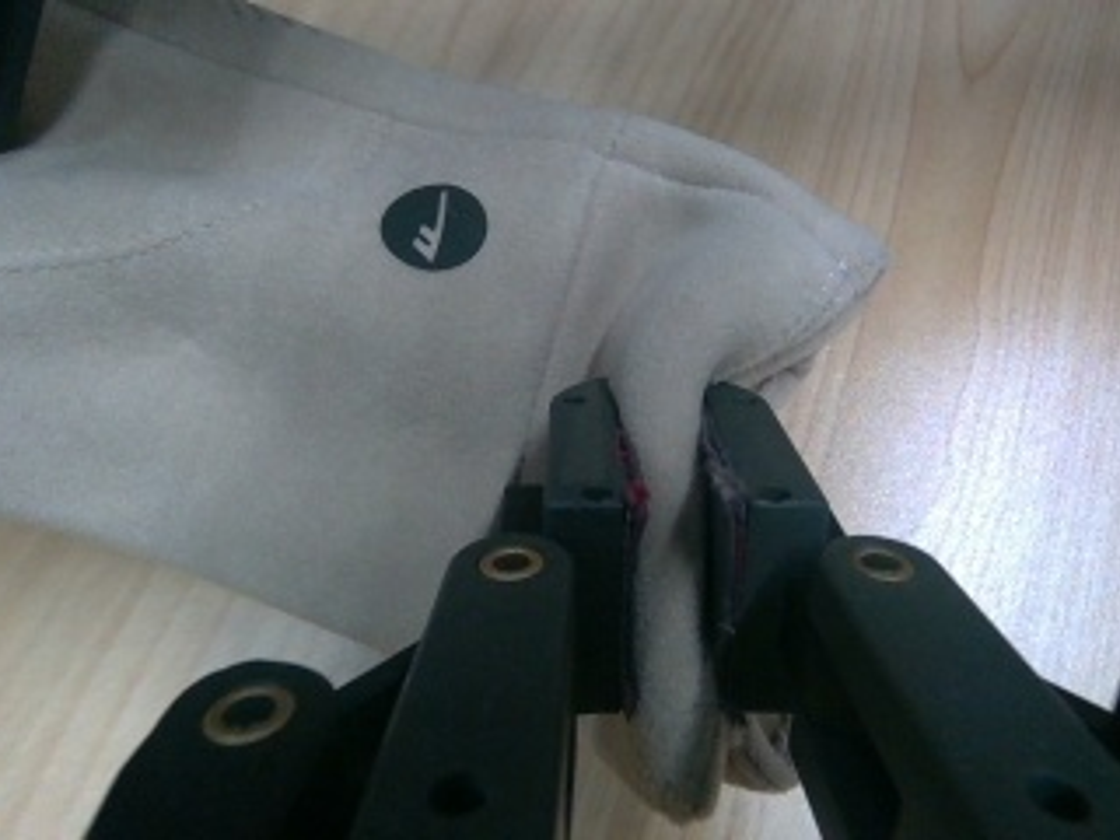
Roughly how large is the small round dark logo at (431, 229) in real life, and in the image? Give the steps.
True size ≈ 1.9 cm
Edge pixels: (383, 229), (484, 229)
Apparent size = 484 − 383 = 101 px
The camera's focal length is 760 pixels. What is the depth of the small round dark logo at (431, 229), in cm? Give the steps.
Distance from the camera = focal length × true size ÷ apparent size = 760 × 1.9 ÷ 101 = 14.3 cm
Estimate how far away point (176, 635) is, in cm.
14.4
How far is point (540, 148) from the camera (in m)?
0.154
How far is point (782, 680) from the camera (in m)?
0.080
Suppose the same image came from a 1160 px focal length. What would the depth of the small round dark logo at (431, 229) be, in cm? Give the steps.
Distance from the camera = focal length × true size ÷ apparent size = 1160 × 1.9 ÷ 101 = 21.8 cm
